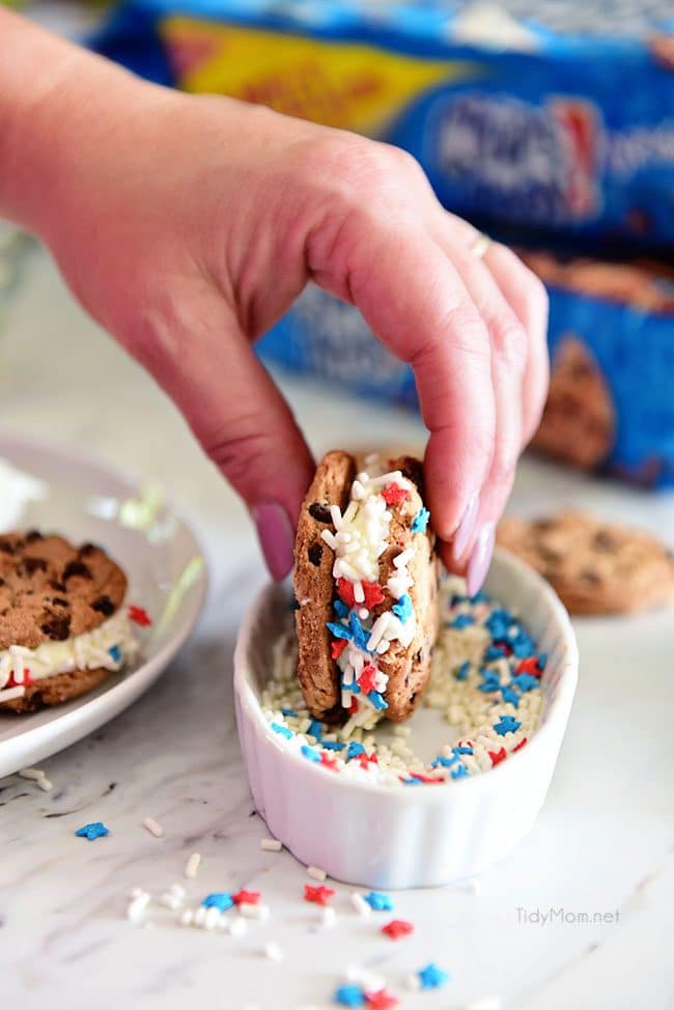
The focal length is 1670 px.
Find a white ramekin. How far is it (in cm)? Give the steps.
Location: (405, 814)
Edges: (259, 811), (567, 711)
Apparent size = sqrt((567 - 259)**2 + (811 - 711)**2) = 324 px
True size ~ 7.1 cm
Distance from the camera = focal length * true size / apparent size = 1670 * 7.1 / 324 = 36.6 cm
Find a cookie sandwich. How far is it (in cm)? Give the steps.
Location: (365, 590)
Edges: (363, 725), (367, 457)
Apparent size = sqrt((367 - 363)**2 + (725 - 457)**2) = 268 px
True size ~ 6.0 cm
Distance from the camera = focal length * true size / apparent size = 1670 * 6.0 / 268 = 37.4 cm
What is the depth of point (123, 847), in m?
0.377
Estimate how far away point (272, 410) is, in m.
0.408
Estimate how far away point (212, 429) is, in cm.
41.2
